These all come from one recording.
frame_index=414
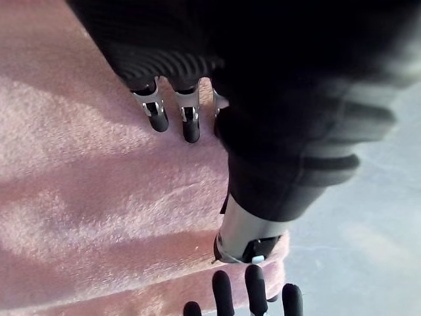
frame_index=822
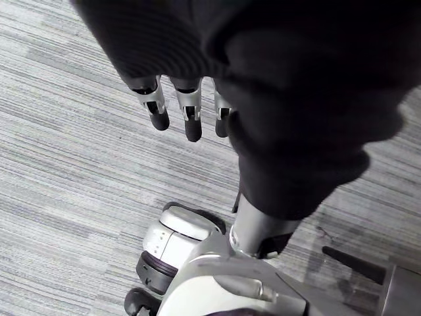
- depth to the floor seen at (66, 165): 58.0 cm.
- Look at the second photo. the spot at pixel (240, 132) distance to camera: 8.1 cm.
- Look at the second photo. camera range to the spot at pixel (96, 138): 58.8 cm.
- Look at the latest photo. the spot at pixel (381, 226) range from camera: 64.5 cm.
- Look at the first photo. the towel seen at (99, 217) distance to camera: 17.7 cm.
